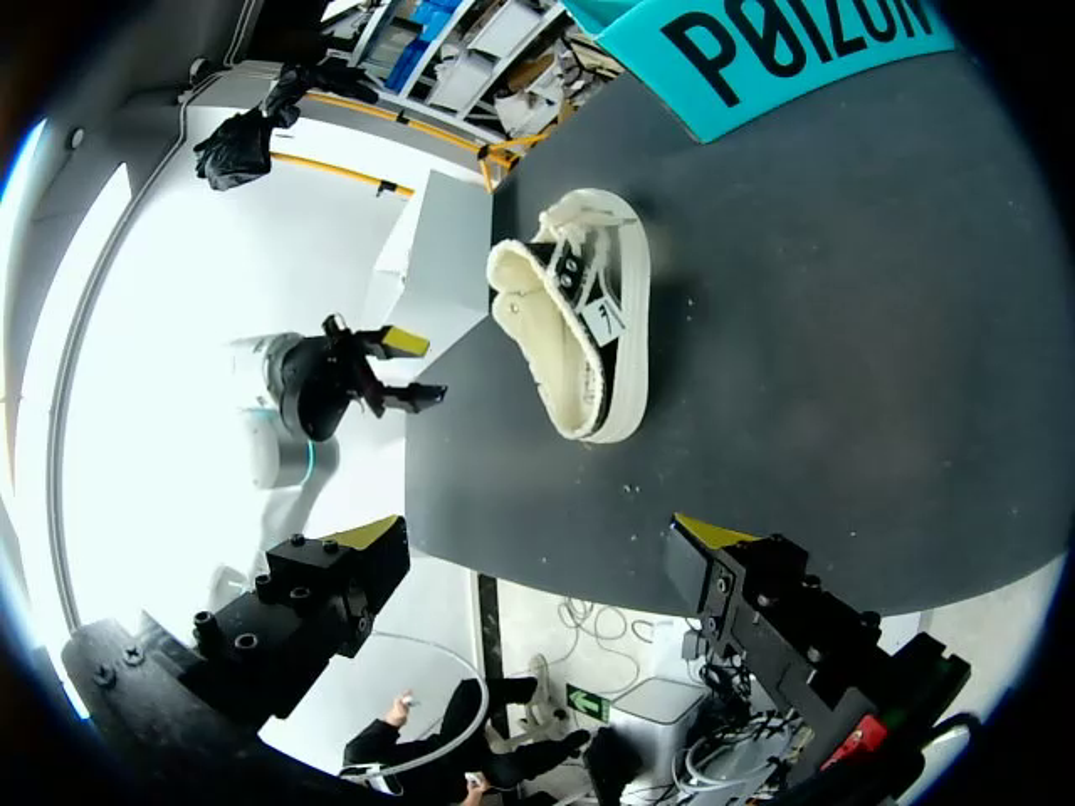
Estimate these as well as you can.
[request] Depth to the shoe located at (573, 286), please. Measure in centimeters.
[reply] 26.5 cm
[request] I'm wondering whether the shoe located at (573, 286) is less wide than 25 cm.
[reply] Yes
